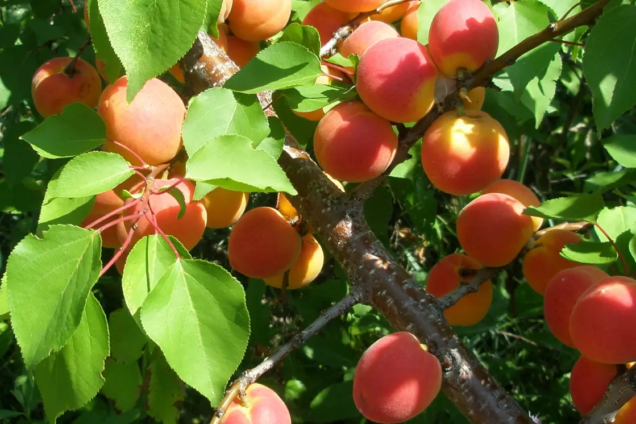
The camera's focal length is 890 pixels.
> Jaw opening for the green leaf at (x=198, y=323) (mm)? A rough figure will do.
47 millimetres.
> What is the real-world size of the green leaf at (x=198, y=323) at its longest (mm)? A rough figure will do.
69 millimetres.
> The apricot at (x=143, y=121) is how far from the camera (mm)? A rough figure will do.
457 millimetres.
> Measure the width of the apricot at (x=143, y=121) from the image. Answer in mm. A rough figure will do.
44 millimetres.
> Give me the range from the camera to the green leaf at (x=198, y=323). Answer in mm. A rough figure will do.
414 millimetres.
